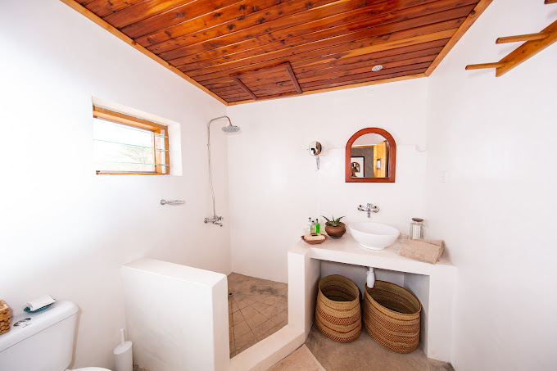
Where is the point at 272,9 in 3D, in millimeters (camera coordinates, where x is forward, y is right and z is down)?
(1091, -37, -1061)

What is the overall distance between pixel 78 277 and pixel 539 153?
7.82 ft

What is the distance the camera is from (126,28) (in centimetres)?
123

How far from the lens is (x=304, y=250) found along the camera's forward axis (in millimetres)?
1591

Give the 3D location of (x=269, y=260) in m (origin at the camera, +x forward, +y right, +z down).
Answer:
(2.37, -0.11, 0.99)

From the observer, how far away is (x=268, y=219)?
237cm

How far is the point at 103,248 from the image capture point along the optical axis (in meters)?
1.19

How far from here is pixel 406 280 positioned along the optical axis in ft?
6.07

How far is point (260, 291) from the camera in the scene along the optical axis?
2160 mm

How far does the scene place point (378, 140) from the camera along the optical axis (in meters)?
1.91

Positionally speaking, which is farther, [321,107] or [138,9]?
[321,107]

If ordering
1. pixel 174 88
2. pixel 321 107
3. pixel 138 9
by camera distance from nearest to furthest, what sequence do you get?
pixel 138 9
pixel 174 88
pixel 321 107

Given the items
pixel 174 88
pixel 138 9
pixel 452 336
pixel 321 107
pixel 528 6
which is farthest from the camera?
pixel 321 107

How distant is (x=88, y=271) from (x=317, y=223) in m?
1.91

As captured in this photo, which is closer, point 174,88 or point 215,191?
point 174,88

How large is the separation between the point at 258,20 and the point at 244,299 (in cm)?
250

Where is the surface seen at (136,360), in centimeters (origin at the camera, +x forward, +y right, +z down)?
(130, -102, 126)

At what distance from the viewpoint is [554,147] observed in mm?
689

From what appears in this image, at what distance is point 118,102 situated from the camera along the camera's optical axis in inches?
50.3

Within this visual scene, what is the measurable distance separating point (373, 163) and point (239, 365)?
2.05 m

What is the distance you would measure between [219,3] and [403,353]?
272 centimetres

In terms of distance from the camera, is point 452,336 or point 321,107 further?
point 321,107

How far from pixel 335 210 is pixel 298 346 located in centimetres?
129
